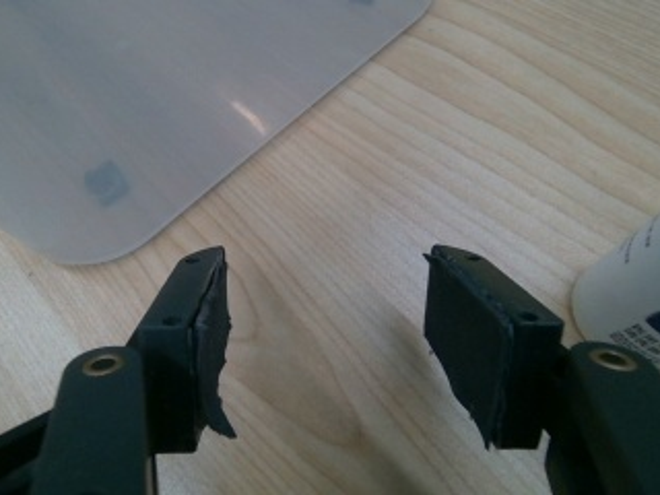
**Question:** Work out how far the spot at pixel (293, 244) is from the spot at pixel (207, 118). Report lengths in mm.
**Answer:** 56 mm

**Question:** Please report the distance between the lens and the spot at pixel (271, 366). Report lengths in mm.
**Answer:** 114 mm

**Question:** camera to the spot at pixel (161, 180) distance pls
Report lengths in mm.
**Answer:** 137 mm

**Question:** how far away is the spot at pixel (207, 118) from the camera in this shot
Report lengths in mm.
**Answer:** 147 mm

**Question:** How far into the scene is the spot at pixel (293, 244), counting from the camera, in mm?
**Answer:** 128 mm

